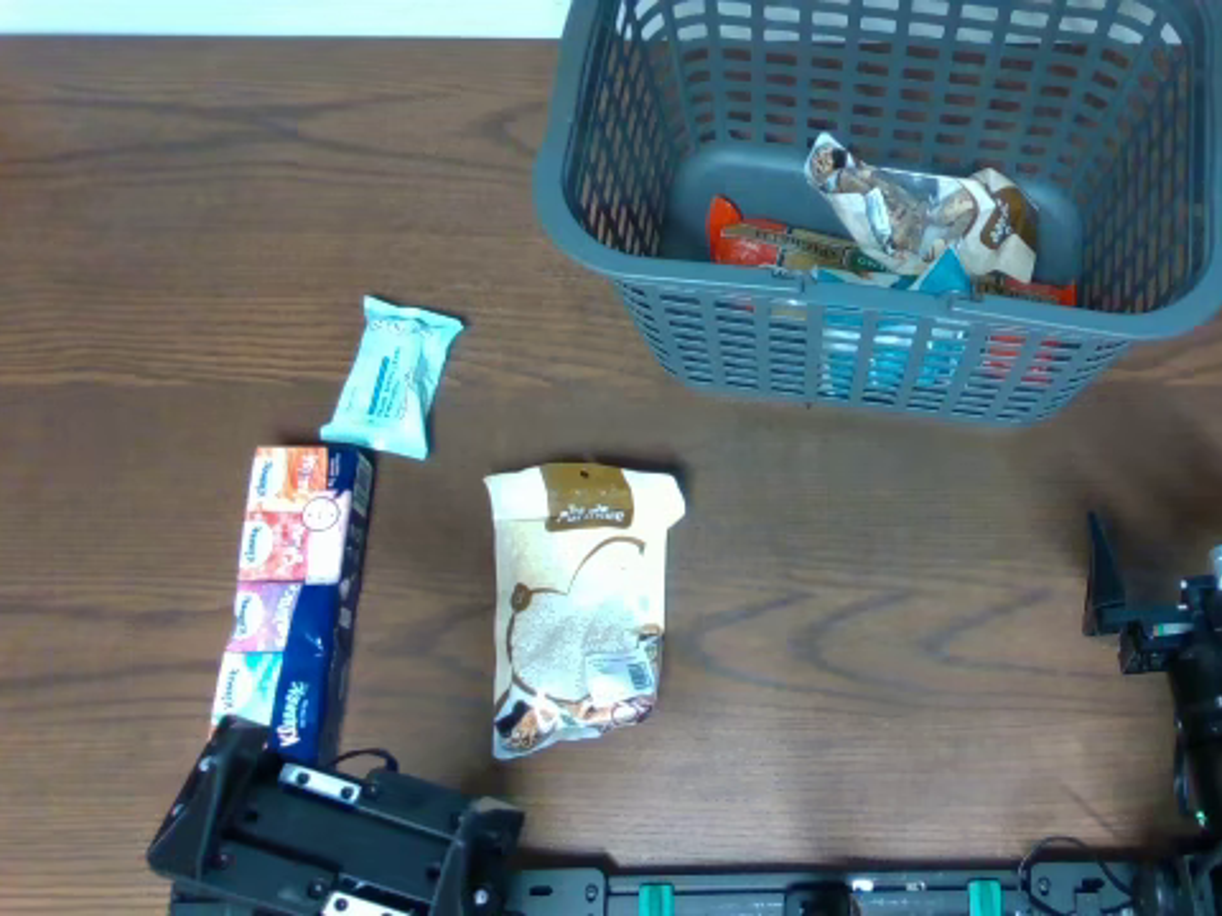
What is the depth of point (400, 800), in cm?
51.5
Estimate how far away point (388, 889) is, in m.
0.51
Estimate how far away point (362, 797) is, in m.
0.51
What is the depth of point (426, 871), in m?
0.52
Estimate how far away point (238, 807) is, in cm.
50.9
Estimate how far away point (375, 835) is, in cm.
52.0
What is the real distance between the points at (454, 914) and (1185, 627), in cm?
44.6
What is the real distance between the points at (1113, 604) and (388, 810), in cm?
42.9
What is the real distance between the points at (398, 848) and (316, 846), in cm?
3.4
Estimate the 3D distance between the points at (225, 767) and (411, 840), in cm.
10.9
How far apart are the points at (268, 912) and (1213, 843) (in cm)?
53.3
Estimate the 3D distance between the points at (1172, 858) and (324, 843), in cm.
50.1
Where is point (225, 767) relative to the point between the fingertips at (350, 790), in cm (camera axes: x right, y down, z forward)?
-4.3, -1.1, -0.9
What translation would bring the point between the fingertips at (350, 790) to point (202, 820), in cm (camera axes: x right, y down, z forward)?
-5.8, 1.3, 0.4
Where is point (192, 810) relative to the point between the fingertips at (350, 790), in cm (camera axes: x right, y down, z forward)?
-6.4, 1.0, 0.8
